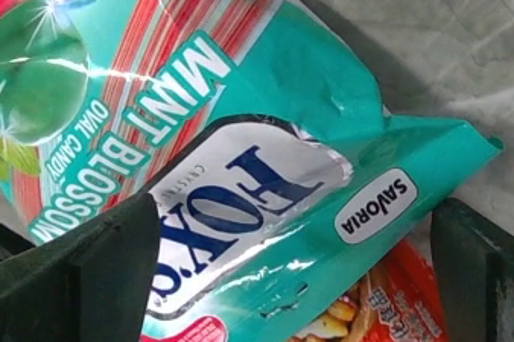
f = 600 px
the red snack packet seen at <385, 326> L/R: right
